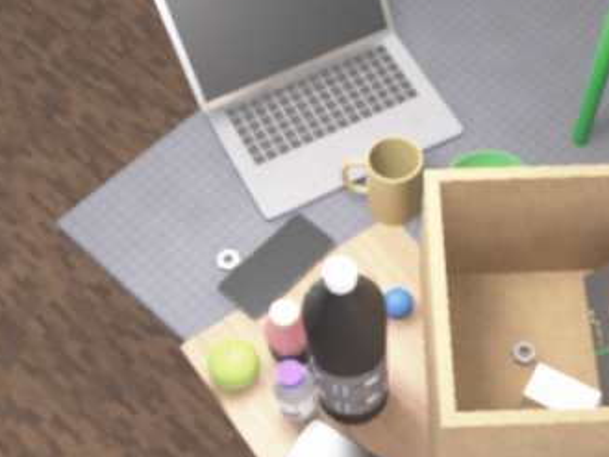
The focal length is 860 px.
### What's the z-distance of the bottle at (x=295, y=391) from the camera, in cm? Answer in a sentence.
From where the picture was taken, the bottle at (x=295, y=391) is about 98 cm away.

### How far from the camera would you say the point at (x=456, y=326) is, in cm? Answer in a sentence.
Relative to the camera, the point at (x=456, y=326) sits at a depth of 109 cm.

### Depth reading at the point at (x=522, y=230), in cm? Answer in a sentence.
The point at (x=522, y=230) sits 104 cm from the camera.

